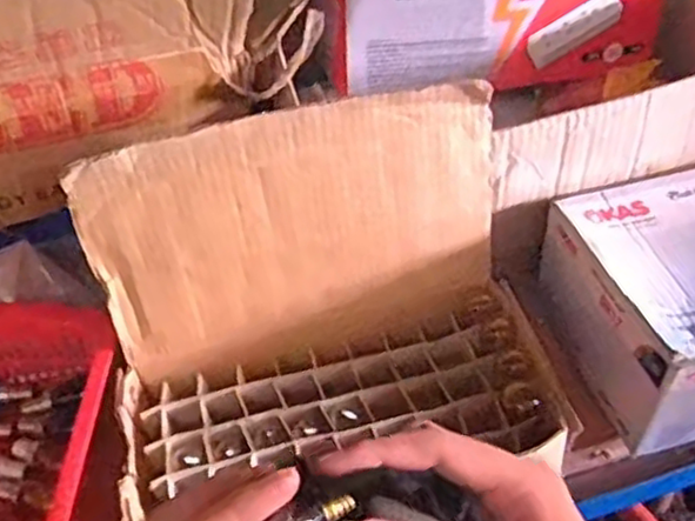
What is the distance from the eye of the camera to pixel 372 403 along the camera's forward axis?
49.2 cm

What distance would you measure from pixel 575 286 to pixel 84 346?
34.0 centimetres

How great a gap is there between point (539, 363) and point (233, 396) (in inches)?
7.74

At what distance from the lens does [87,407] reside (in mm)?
474

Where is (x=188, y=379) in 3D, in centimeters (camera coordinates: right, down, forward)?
(-10.7, 8.0, 52.0)

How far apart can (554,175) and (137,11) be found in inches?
11.09

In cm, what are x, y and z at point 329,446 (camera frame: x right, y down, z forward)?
(-1.1, 11.3, 47.1)

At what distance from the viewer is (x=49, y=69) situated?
0.453 m

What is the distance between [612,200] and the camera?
522 mm

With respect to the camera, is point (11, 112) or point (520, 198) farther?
point (520, 198)

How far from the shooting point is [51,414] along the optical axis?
52.2 cm

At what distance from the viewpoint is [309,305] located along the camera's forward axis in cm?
51.0

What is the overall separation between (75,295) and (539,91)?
15.72 inches

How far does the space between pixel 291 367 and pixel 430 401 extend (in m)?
0.101

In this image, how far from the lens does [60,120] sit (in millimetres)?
481

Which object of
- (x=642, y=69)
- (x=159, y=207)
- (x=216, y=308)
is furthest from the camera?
(x=642, y=69)

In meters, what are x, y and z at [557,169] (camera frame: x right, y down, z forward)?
(0.140, -0.060, 0.513)

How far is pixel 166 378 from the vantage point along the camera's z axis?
0.515 meters

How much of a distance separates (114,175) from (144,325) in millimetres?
109

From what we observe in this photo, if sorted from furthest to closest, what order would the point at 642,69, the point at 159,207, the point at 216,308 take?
the point at 642,69 > the point at 216,308 > the point at 159,207

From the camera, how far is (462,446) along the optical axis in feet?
1.059

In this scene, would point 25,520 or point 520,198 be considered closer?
point 25,520

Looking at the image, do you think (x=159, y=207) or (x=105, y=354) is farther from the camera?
(x=105, y=354)
